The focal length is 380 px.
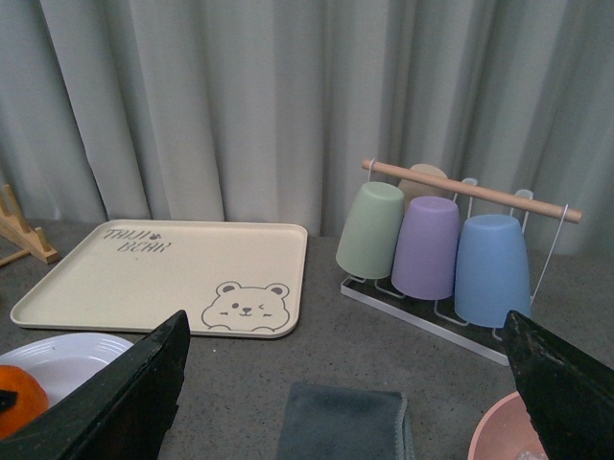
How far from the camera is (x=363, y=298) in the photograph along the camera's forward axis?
525 mm

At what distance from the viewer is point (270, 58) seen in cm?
53.8

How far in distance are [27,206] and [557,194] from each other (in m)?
0.975

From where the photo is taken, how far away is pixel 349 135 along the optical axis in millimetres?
613

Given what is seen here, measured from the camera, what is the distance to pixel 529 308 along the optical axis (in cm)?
39.9

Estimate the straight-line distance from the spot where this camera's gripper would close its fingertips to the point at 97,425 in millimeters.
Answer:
58

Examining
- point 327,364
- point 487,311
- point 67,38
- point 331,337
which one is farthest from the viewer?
point 67,38

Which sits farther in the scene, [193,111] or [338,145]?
[338,145]

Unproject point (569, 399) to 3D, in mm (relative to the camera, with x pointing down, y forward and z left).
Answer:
(34, 78, -54)

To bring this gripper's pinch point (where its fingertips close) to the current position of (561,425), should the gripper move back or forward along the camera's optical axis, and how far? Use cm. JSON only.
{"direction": "back", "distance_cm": 2.0}

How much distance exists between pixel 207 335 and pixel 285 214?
11.06 inches

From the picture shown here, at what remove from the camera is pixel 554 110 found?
585 mm

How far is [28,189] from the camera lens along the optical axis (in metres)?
0.713

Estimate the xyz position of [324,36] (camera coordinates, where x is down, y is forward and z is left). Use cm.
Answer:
(-28.7, 54.9, -2.5)

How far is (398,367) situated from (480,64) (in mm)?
461

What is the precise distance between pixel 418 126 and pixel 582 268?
34.6 cm

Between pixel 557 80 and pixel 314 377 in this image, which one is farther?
pixel 557 80

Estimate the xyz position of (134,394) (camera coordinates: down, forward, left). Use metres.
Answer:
(0.031, 0.073, 0.033)

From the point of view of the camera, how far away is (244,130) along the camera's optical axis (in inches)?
24.05

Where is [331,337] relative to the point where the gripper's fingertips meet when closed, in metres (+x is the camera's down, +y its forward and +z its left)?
(0.105, 0.371, -0.022)

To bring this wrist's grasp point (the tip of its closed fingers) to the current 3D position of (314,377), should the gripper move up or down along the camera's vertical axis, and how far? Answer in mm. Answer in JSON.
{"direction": "down", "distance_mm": 135}

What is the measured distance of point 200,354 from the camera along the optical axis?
17.73 inches

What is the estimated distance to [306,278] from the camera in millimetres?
576

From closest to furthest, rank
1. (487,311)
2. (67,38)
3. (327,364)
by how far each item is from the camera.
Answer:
1. (487,311)
2. (327,364)
3. (67,38)

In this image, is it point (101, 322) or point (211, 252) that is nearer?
point (101, 322)

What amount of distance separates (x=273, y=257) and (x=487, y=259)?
13.09 inches

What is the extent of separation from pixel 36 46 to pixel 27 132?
0.476ft
